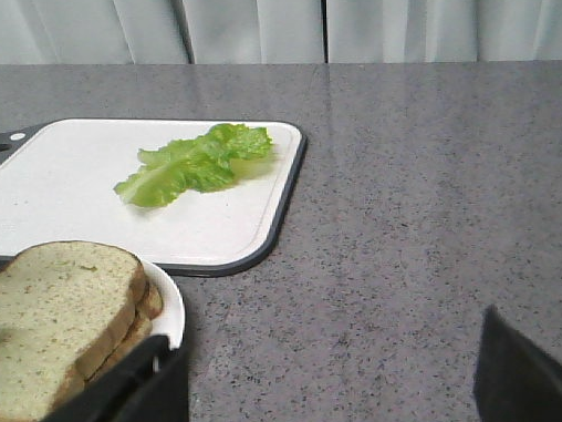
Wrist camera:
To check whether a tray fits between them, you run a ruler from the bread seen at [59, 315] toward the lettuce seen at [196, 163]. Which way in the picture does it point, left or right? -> right
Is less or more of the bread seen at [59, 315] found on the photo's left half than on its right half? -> more
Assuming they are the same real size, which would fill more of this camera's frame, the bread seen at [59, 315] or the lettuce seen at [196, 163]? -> the bread
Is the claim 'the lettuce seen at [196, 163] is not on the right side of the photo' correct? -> yes
